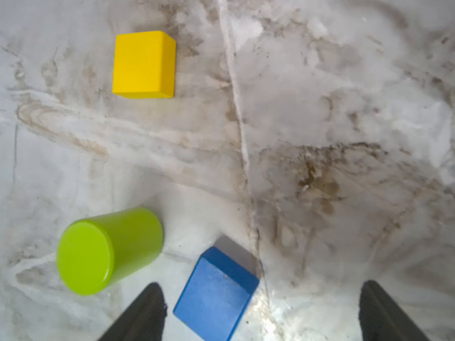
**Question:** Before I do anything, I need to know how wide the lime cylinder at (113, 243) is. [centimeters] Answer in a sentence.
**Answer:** The estimated width of the lime cylinder at (113, 243) is 2.9 cm.

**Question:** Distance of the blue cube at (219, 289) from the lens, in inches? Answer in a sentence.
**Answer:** Relative to the camera, the blue cube at (219, 289) sits at a depth of 5.1 in.

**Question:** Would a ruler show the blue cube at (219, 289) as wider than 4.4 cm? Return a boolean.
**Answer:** false

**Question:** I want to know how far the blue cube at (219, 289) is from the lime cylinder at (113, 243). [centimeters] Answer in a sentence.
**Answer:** The actual distance between the blue cube at (219, 289) and the lime cylinder at (113, 243) is close to 5.0 cm.

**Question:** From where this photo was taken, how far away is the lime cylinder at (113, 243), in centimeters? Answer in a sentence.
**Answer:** Measured from the camera, the lime cylinder at (113, 243) is 12.1 cm away.

